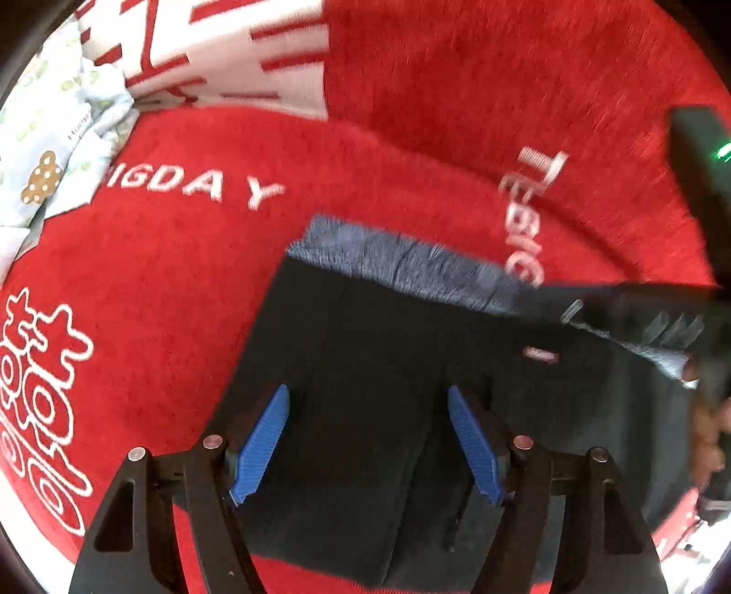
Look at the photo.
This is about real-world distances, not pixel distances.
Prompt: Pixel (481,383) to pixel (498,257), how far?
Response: Roughly 8.9 centimetres.

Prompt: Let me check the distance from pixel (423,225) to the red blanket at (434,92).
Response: Roughly 10.0 centimetres.

